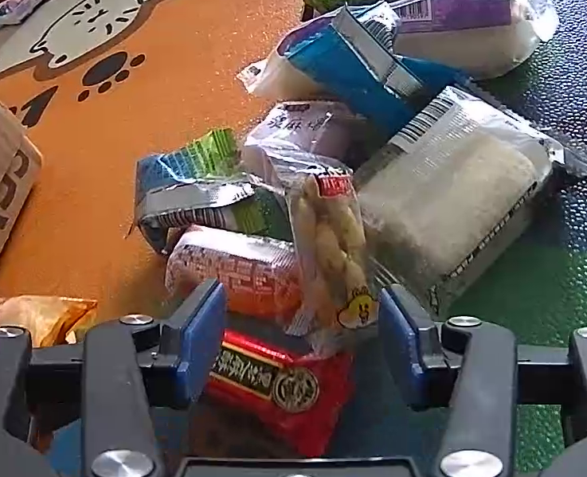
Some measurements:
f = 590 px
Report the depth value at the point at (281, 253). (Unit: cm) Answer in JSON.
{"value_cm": 20.2}
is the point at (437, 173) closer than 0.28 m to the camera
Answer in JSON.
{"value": true}
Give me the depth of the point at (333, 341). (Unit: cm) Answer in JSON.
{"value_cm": 17.5}
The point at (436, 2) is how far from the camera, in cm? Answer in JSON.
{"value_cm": 21.9}
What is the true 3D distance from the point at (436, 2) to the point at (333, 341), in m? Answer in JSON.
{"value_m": 0.139}
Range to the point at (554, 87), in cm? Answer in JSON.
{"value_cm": 21.8}
